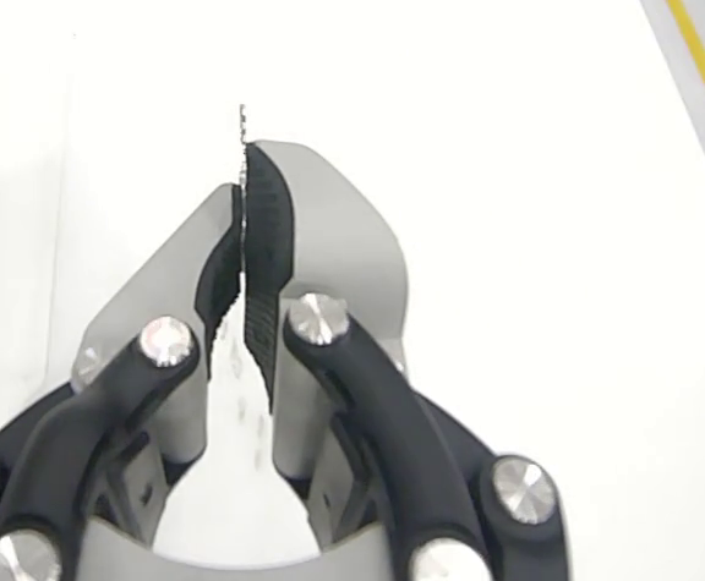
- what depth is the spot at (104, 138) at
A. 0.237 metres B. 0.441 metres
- A.
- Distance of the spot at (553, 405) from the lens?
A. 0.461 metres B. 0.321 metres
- B.
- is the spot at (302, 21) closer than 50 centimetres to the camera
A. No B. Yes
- B.
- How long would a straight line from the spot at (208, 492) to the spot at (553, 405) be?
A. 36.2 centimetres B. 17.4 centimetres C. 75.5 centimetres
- B.
